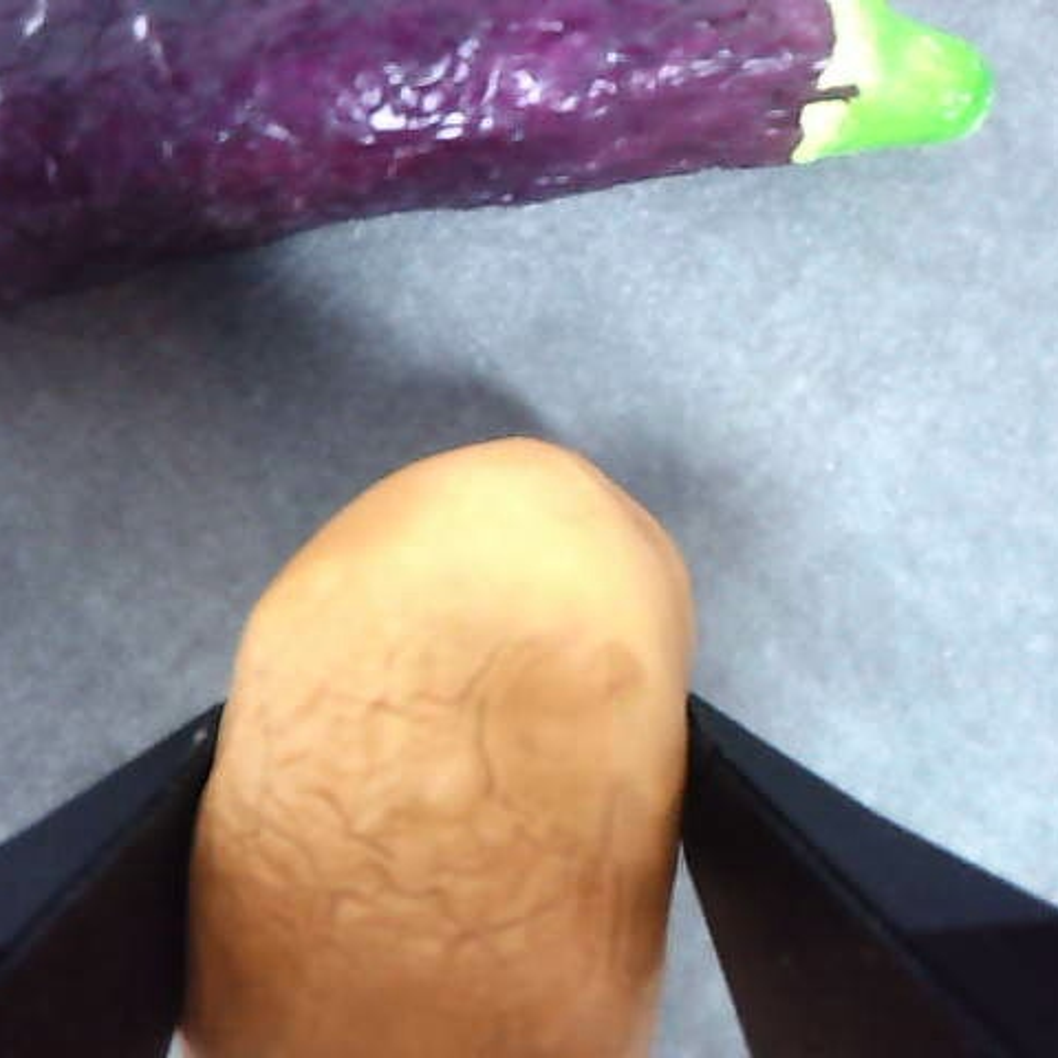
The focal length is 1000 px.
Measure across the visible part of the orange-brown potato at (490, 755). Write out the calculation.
True size ~ 4.7 cm
Edge pixels: (222, 739), (684, 767)
Apparent size = sqrt((684 - 222)**2 + (767 - 739)**2) = 463 px
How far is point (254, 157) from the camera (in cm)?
12.3
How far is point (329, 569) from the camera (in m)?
0.10
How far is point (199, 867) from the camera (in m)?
0.10
